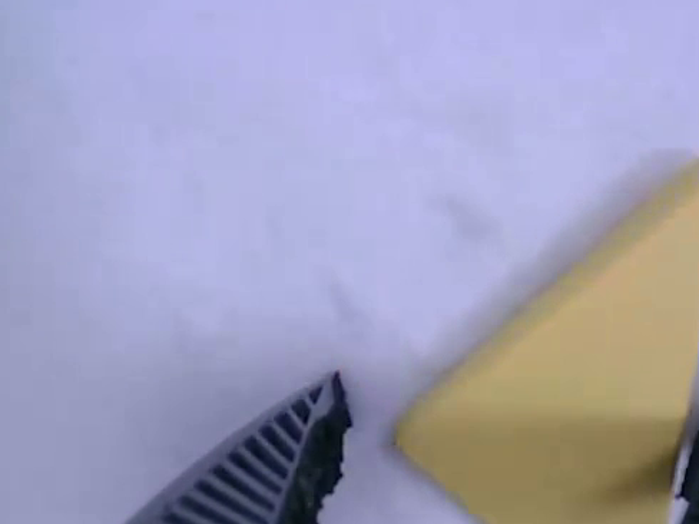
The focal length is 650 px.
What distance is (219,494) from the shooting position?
0.304 ft

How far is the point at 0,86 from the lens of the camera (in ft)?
0.34

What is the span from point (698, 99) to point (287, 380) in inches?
3.22

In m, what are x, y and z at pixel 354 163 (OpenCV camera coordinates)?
(0.001, -0.016, 0.103)

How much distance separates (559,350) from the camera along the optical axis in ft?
0.36

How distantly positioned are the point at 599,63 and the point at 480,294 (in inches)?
1.60

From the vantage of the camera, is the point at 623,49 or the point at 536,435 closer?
the point at 623,49

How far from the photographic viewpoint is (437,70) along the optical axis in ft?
0.32

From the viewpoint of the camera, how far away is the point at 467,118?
0.325 feet

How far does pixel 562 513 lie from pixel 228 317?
0.242 feet

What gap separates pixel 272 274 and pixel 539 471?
0.203 feet

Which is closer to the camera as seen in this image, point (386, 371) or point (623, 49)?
point (623, 49)

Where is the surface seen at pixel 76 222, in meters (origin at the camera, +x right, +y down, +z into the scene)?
(-0.045, -0.006, 0.110)

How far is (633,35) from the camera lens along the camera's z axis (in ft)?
0.31

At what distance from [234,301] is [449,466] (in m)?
0.05

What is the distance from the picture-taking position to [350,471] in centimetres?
12.4

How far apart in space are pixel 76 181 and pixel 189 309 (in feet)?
0.09

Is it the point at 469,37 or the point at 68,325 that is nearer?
the point at 469,37

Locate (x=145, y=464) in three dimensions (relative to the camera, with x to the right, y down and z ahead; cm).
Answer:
(-3.9, 3.9, 12.6)

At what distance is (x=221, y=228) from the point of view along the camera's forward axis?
108 mm

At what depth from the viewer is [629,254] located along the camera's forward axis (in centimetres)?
10.4
